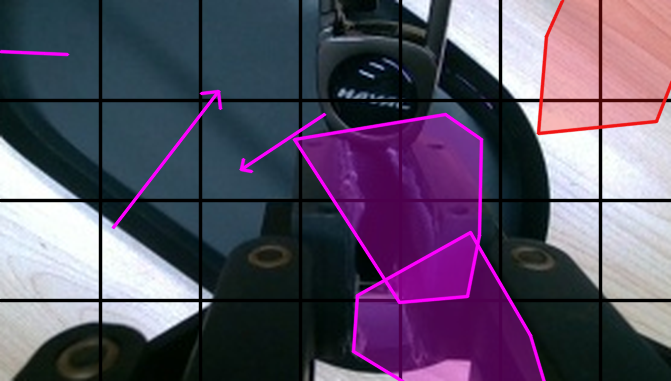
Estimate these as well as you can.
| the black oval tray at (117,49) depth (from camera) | 10.0 in |
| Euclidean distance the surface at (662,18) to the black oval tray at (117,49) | 11.1 in |
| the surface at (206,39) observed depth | 10.1 in |
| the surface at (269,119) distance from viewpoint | 10.2 in |
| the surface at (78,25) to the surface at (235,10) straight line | 3.1 in |
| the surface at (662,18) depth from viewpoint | 10.7 in |
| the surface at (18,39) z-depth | 9.9 in |
